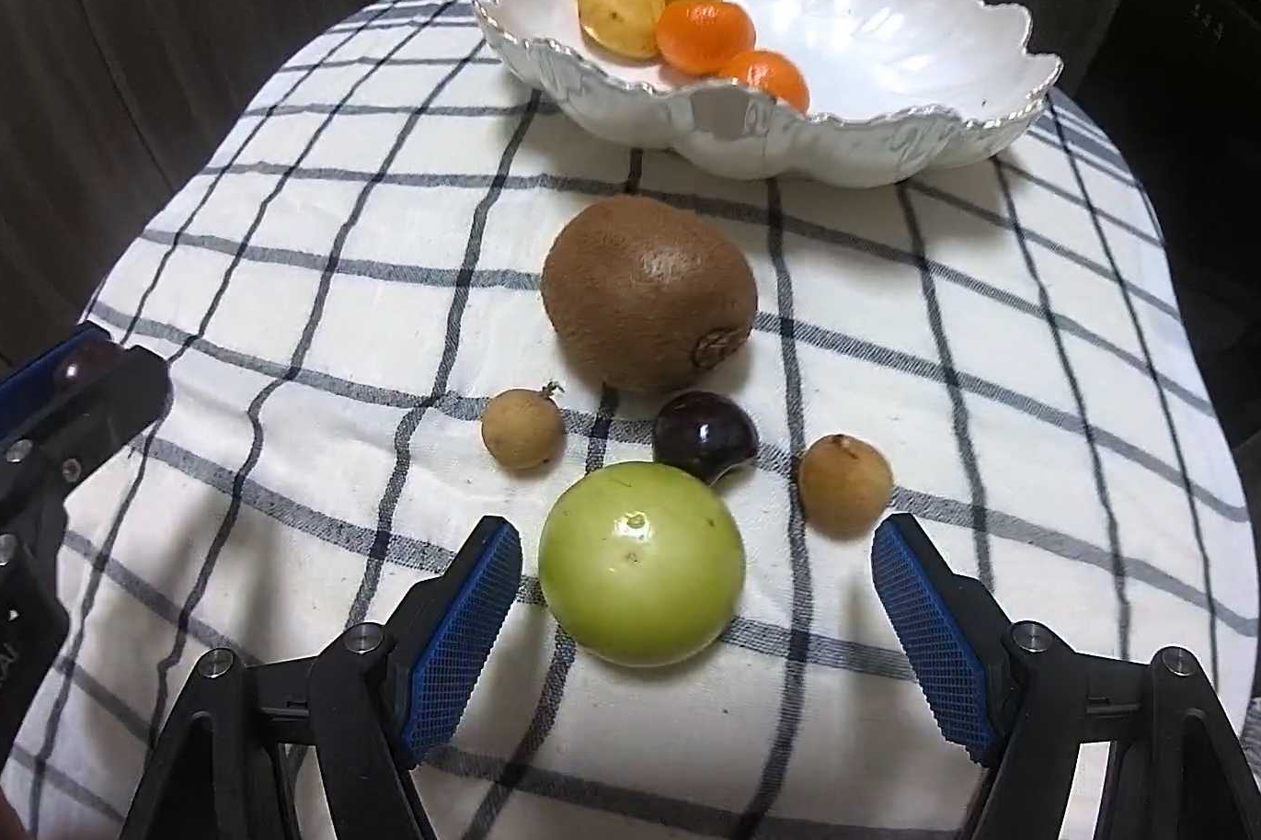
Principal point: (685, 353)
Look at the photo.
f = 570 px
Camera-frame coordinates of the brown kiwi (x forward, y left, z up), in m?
(0.140, 0.012, 0.019)
